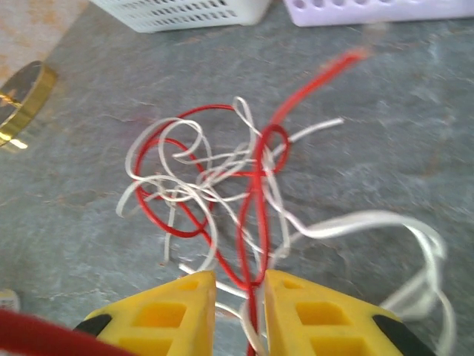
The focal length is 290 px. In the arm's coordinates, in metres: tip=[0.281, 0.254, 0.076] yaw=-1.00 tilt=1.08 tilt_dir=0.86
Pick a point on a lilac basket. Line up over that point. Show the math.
Lilac basket: at (306, 12)
Where the gripper would land: (299, 307)
Gap right in the picture ≈ 0.034 m
Gap up in the picture ≈ 0.192 m
Picture right, in the arm's axes = (cos(yaw), sin(yaw)) = (cos(-1.00), sin(-1.00)) = (0.540, -0.841)
Picture up, in the arm's axes = (-sin(yaw), cos(yaw)) = (0.841, 0.540)
Move = gap right × picture right + gap up × picture up = 0.034 × (0.540, -0.841) + 0.192 × (0.841, 0.540) = (0.180, 0.075) m
Target = tip + move = (0.281, 0.254) + (0.180, 0.075) = (0.461, 0.329) m
Length of the move = √(0.180² + 0.075²) = 0.195 m
Lined up already (within 0.02 m)? 0.195 ≥ 0.02, so no
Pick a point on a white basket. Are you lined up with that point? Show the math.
White basket: at (149, 16)
Where the gripper would land: (299, 307)
Gap right in the picture ≈ -0.118 m
Gap up in the picture ≈ 0.283 m
Picture right, in the arm's axes = (cos(yaw), sin(yaw)) = (cos(-1.00), sin(-1.00)) = (0.540, -0.841)
Picture up, in the arm's axes = (-sin(yaw), cos(yaw)) = (0.841, 0.540)
Move = gap right × picture right + gap up × picture up = -0.118 × (0.540, -0.841) + 0.283 × (0.841, 0.540) = (0.174, 0.252) m
Target = tip + move = (0.281, 0.254) + (0.174, 0.252) = (0.455, 0.506) m
Length of the move = √(0.174² + 0.252²) = 0.306 m
Lined up (within 0.02 m)? 0.306 ≥ 0.02, so no
